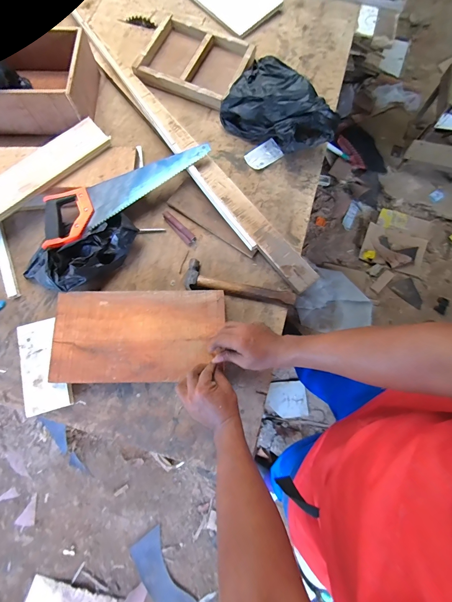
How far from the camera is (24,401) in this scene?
589 mm

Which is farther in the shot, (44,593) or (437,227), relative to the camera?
(437,227)

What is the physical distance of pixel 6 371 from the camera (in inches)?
24.39

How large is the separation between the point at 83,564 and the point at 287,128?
176.5cm

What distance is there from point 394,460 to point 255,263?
466 millimetres

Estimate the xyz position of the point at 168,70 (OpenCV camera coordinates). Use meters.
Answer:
(-0.163, -0.652, 0.810)

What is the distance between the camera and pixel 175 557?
3.937ft

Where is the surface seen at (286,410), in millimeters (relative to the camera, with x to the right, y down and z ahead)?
(283, 512, 1340)

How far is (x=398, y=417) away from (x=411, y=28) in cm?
273.9

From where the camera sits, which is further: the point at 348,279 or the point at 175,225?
the point at 348,279

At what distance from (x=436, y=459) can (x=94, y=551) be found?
4.958 feet

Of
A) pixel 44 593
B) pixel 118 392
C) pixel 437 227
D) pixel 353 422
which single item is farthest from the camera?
pixel 437 227

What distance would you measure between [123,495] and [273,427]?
0.723m

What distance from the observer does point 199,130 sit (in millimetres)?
783

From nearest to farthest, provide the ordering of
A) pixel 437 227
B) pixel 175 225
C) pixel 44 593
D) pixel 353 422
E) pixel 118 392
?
pixel 353 422
pixel 118 392
pixel 175 225
pixel 44 593
pixel 437 227

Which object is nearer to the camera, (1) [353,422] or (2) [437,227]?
(1) [353,422]

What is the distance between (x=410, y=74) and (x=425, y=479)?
2.393 meters

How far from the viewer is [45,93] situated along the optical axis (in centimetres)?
66.5

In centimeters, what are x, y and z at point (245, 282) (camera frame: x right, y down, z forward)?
(4.6, -4.4, 68.1)

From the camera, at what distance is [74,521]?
125.4cm

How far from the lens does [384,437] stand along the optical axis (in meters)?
0.379

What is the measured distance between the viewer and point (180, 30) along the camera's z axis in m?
0.845

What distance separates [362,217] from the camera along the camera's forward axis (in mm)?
1575
